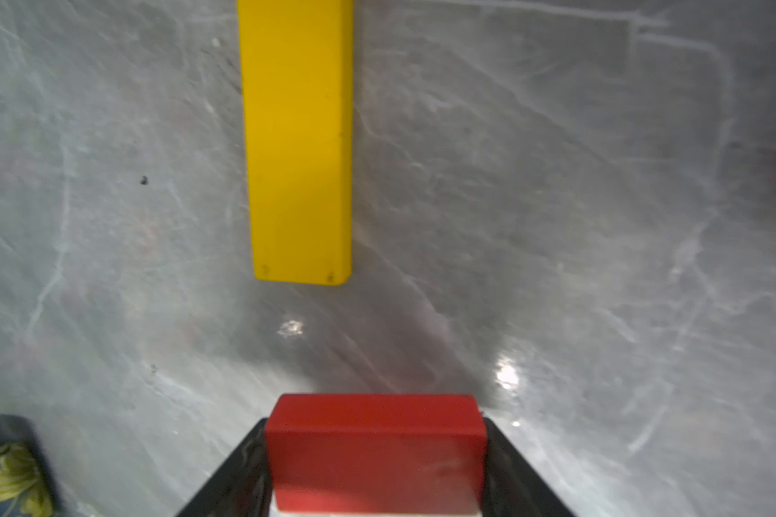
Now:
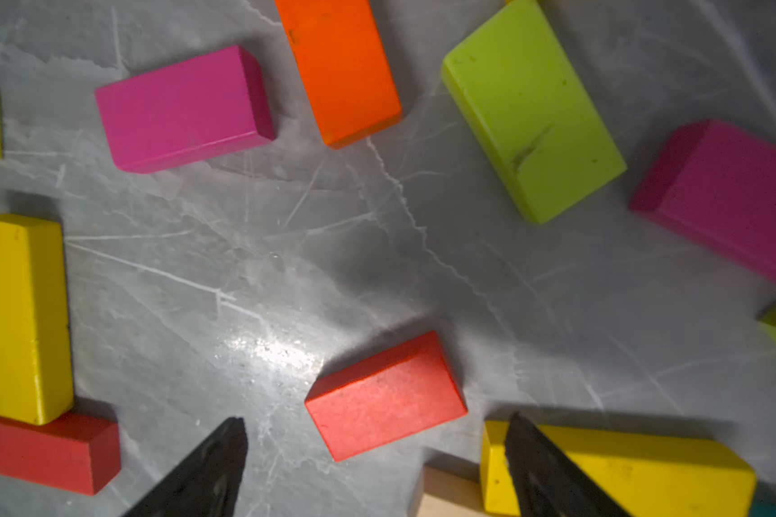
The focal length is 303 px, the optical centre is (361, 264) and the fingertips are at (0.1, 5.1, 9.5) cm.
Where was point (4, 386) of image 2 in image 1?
[278, 233]
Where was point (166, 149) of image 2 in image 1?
out of view
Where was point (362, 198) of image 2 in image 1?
out of view
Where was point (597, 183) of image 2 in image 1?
out of view
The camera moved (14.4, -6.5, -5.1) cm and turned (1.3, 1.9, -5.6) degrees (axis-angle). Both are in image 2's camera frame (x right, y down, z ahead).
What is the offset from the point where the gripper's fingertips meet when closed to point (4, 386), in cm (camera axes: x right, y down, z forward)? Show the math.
In image 1: (278, 233)
Lens distortion: small
Without the rotation = (278, 233) rotated by (-1.3, -1.9, 5.6) degrees = (270, 231)
Disparity in x = 270 - 4 = 266 px
Pixels from centre = 270 - 361 = -91 px
Depth = (focal length * move right - pixels from centre * move ahead) / disparity = (303 * 14.4 - (-91) * (-5.1)) / 266 = (4363.2 - 464.1) / 266 = 3899.1 / 266 = 14.7 cm
Right of the camera: about -17.4 cm
Down from the camera: about 5.6 cm
From the fingertips = (right, down, depth) - fingertips = (-17.4, 5.6, 14.7) - (0.1, 5.1, 9.5) = (-17.5, 0.5, 5.2) cm
If I closed now, would that point be between the fingertips? no
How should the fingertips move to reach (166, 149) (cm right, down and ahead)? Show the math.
In image 1: out of view, so can't triangulate
Depth: about 11.4 cm
Right of the camera: about -7.4 cm
Down from the camera: about -4.0 cm
From the fingertips = (right, down, depth) - fingertips = (-7.4, -4.0, 11.4) - (0.1, 5.1, 9.5) = (-7.5, -9.1, 1.9) cm
If I closed now, would that point be between the fingertips? no
